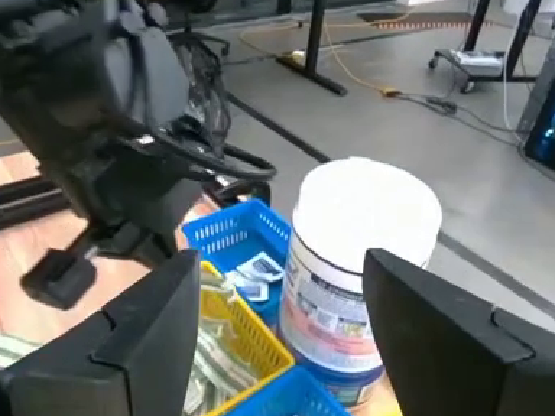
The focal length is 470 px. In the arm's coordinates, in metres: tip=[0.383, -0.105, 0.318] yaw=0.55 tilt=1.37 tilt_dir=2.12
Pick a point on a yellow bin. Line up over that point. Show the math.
Yellow bin: at (256, 344)
Where the gripper would land: below the image
Error right in the image ≈ 0.003 m
Error up in the image ≈ 0.211 m
Image right, in the arm's axes = (cos(yaw), sin(yaw)) = (cos(0.55), sin(0.55)) = (0.853, 0.523)
Image up, in the arm's axes = (-sin(yaw), cos(yaw)) = (-0.523, 0.853)
Move = error right * image right + error up * image up = 0.003 * (0.853, 0.523) + 0.211 * (-0.523, 0.853) = (-0.108, 0.182) m
Target = tip + move = (0.383, -0.105) + (-0.108, 0.182) = (0.275, 0.077) m
Length of the move = sqrt((-0.108)^2 + 0.182^2) = 0.212 m
Lined up before moving (within 0.02 m)? 0.212 >= 0.02, so no
